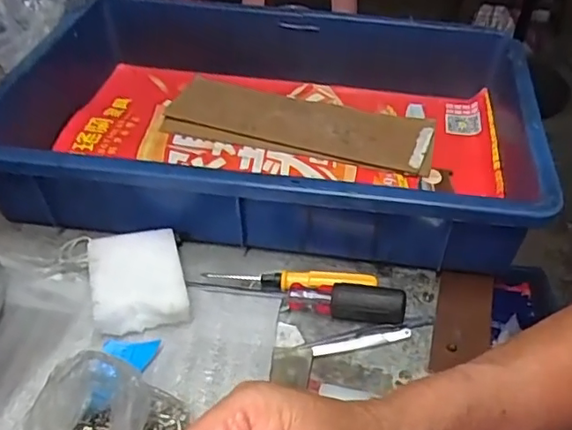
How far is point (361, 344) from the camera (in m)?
0.377
